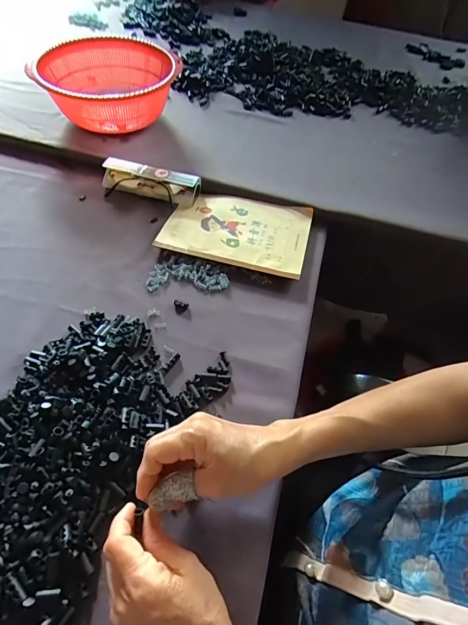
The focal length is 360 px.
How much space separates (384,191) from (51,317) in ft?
2.348

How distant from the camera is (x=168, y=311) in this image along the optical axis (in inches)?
18.35

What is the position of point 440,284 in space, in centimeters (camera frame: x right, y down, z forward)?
(37.2, -5.0, 65.8)

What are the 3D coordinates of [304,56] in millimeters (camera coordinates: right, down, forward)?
(173, -624, 889)

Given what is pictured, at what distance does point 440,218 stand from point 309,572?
2.678ft

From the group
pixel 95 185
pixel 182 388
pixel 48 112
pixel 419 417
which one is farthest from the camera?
pixel 48 112

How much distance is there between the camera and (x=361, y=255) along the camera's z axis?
628 millimetres

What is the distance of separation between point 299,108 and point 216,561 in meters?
0.782

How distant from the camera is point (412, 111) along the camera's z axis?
0.766 m

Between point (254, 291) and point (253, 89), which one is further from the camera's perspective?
point (253, 89)

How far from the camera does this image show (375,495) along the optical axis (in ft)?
1.142

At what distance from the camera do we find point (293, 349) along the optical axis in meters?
0.442

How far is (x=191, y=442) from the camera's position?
0.284 metres

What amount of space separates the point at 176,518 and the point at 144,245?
13.80 inches

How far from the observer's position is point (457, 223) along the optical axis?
2.866ft

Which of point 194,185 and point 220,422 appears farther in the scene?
point 194,185

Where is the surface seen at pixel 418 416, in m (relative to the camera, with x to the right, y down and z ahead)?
(0.167, 0.094, 0.330)

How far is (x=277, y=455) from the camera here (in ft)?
0.973

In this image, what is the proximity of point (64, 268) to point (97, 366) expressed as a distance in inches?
7.14

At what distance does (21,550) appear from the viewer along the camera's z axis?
30.1 cm

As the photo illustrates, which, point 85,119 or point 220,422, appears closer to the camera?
point 220,422

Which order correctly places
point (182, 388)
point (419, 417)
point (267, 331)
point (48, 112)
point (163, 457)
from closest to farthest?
point (163, 457) → point (419, 417) → point (182, 388) → point (267, 331) → point (48, 112)

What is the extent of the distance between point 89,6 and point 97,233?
93.6 cm
